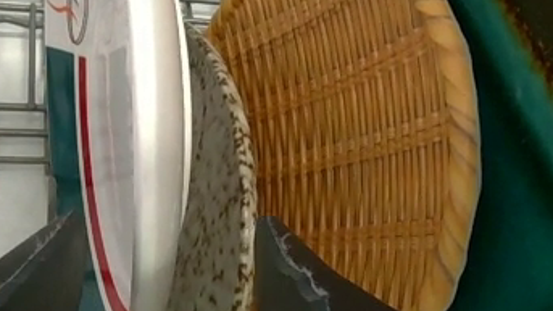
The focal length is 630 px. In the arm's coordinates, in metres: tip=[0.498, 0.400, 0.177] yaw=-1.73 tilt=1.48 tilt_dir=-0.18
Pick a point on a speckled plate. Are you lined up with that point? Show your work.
Speckled plate: pixel (212, 297)
Where the gripper would land if it went straight down: (168, 231)
Gap right in the picture ≈ 0.024 m
Gap up in the picture ≈ 0.009 m, after correcting for the viewing angle (in raw pixels, the point is below the landing spot)
Picture right, in the arm's axes = (cos(yaw), sin(yaw)) = (cos(-1.73), sin(-1.73)) = (-0.159, -0.987)
Picture up, in the arm's axes = (-sin(yaw), cos(yaw)) = (0.987, -0.159)
Move = gap right × picture right + gap up × picture up = 0.024 × (-0.159, -0.987) + 0.009 × (0.987, -0.159) = (0.005, -0.025) m
Goal = tip + move = (0.498, 0.400) + (0.005, -0.025) = (0.503, 0.375) m
Length of the move = √(0.005² + (-0.025)²) = 0.025 m
Lined up (within 0.02 m)? 0.025 ≥ 0.02, so no
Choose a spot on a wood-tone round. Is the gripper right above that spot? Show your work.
Wood-tone round: pixel (340, 42)
Where the gripper would land if it went straight down: (168, 231)
Gap right in the picture ≈ 0.062 m
Gap up in the picture ≈ 0.089 m
Picture right, in the arm's axes = (cos(yaw), sin(yaw)) = (cos(-1.73), sin(-1.73)) = (-0.159, -0.987)
Picture up, in the arm's axes = (-sin(yaw), cos(yaw)) = (0.987, -0.159)
Move = gap right × picture right + gap up × picture up = 0.062 × (-0.159, -0.987) + 0.089 × (0.987, -0.159) = (0.078, -0.075) m
Goal = tip + move = (0.498, 0.400) + (0.078, -0.075) = (0.576, 0.325) m
Length of the move = √(0.078² + (-0.075)²) = 0.108 m
Lined up (within 0.02 m)? 0.108 ≥ 0.02, so no
